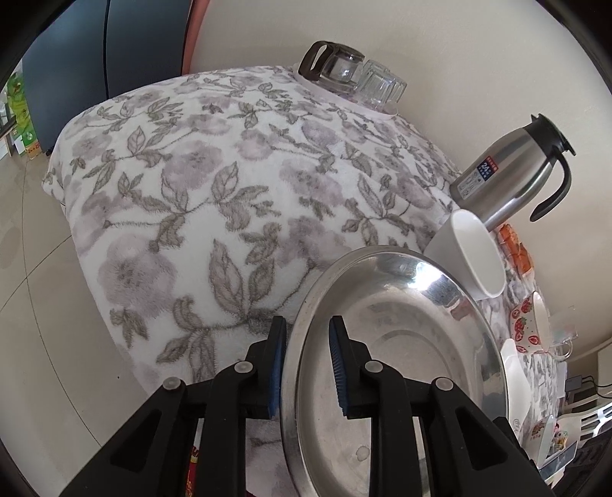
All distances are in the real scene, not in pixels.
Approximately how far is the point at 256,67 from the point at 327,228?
0.449 m

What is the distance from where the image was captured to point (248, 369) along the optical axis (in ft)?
0.252

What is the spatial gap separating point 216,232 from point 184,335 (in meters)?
0.087

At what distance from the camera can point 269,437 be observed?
127 mm

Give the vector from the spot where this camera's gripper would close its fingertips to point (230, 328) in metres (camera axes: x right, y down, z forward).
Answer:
(-0.053, 0.011, 0.025)

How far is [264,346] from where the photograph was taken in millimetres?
98

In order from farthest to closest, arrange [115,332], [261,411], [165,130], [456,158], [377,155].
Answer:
1. [456,158]
2. [377,155]
3. [165,130]
4. [115,332]
5. [261,411]

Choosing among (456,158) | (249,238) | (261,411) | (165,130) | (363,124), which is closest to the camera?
(261,411)

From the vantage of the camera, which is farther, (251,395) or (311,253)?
(311,253)

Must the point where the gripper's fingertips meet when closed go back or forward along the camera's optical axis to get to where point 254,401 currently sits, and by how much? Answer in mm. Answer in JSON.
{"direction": "back", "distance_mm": 64}

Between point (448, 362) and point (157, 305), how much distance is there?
25.6 cm

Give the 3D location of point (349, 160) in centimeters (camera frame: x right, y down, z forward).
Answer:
(6.0, -13.8, 29.1)

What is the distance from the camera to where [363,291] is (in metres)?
0.177

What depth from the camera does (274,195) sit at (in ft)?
0.725

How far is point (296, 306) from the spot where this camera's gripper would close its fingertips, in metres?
0.049

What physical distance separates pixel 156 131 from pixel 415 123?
0.600 metres

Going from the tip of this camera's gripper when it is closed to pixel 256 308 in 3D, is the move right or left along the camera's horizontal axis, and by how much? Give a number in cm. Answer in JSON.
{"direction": "left", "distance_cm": 3.6}

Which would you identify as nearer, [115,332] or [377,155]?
[115,332]

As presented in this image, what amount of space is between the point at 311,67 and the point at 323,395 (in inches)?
22.04

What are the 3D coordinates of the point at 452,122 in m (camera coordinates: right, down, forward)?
(0.378, -0.361, 0.434)

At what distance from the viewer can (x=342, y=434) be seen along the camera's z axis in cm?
12.0

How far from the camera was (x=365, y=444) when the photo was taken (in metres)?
0.121

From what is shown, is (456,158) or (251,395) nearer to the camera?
(251,395)

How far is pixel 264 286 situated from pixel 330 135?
25.1 centimetres

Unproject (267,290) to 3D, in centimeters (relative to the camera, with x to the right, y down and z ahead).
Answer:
(-2.9, 2.1, 17.7)

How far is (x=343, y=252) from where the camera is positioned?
8.60 inches

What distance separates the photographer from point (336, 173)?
0.881 feet
